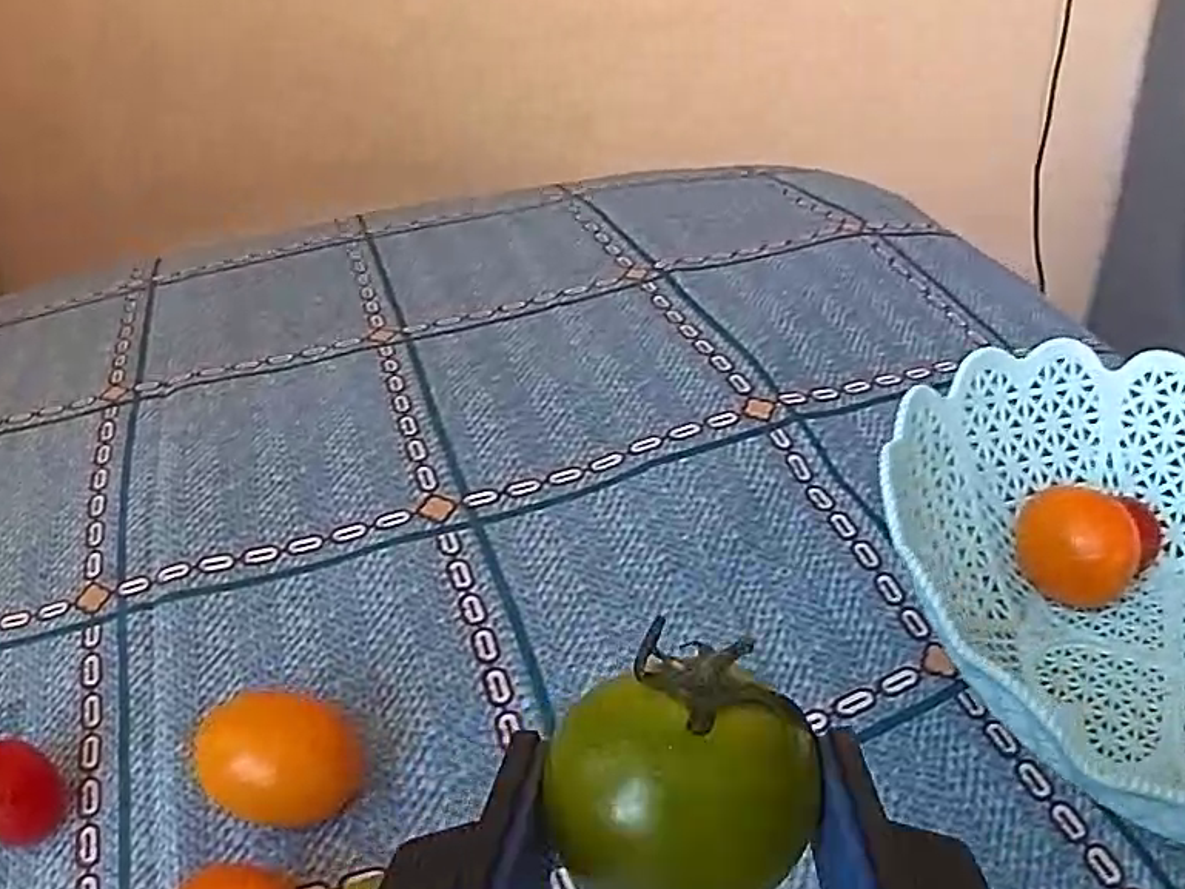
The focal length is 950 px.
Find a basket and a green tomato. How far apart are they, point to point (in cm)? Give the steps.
Basket: at (1150, 697), depth ≈ 25.7 cm
Green tomato: at (678, 821), depth ≈ 10.2 cm
Offset across the image ≈ 14.2 cm
Depth offset = 25.7 - 10.2 = 15.5 cm
Total distance = √(offset across the image² + depth offset²) = √(14.2² + 15.5²) = 21.0 cm
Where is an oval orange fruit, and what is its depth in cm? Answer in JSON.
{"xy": [276, 760], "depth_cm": 21.1}
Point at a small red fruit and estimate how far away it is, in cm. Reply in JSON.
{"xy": [19, 794], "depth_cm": 19.9}
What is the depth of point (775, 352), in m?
0.389
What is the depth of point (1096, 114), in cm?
134.3
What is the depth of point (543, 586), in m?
0.297
